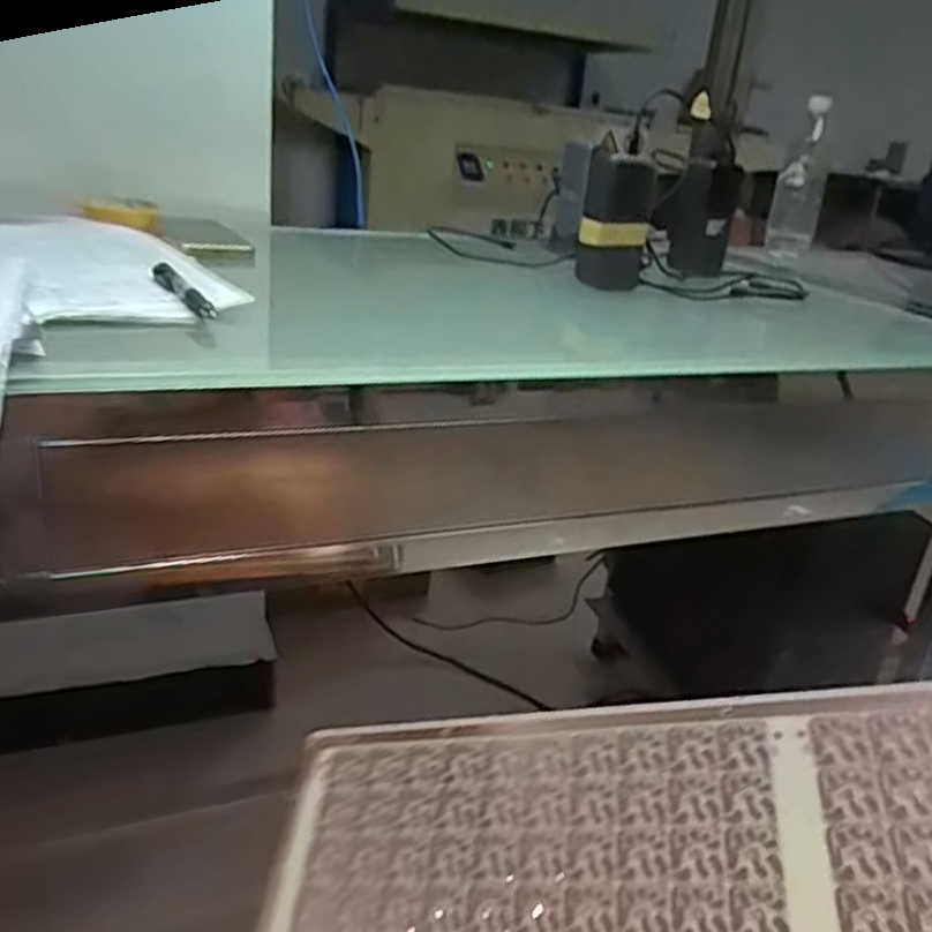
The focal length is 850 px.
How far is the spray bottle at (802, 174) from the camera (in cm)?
133.9
